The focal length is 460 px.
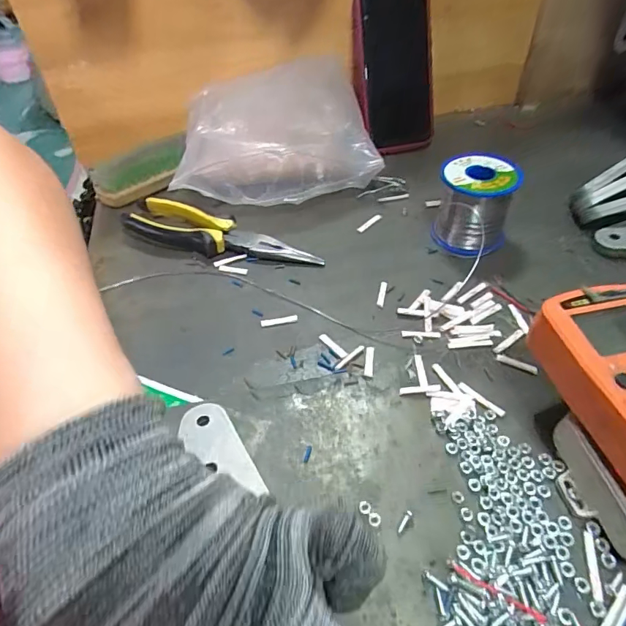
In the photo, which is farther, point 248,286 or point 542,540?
point 248,286

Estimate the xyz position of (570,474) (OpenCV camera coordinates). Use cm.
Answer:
(14.2, 9.0, 25.3)

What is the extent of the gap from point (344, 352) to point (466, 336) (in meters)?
0.093

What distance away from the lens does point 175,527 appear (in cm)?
14.5

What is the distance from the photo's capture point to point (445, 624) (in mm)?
216

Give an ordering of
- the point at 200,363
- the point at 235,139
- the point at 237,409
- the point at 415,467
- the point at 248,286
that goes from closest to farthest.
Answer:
the point at 415,467, the point at 237,409, the point at 200,363, the point at 248,286, the point at 235,139

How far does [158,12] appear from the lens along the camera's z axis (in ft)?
1.461

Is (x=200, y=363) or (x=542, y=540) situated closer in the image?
(x=542, y=540)

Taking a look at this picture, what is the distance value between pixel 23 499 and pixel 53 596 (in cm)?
3.1

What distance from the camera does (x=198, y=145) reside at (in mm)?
449

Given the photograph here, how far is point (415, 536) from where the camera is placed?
24.7 centimetres

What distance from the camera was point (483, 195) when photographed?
14.65 inches

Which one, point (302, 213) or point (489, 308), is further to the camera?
point (302, 213)

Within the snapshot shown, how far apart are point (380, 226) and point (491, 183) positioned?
0.364ft

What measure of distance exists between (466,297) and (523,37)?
397mm

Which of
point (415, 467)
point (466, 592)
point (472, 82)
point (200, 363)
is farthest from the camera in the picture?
point (472, 82)

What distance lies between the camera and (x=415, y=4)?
20.04 inches

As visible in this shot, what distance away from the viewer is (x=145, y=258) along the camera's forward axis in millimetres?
434

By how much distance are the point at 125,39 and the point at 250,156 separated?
19.4 cm

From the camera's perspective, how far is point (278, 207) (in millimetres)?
463

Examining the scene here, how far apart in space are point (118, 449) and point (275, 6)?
500mm

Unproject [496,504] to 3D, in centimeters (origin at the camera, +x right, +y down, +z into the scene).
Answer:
(10.2, 10.6, 25.4)

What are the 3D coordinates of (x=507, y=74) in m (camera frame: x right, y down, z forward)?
(0.257, -0.315, 0.604)
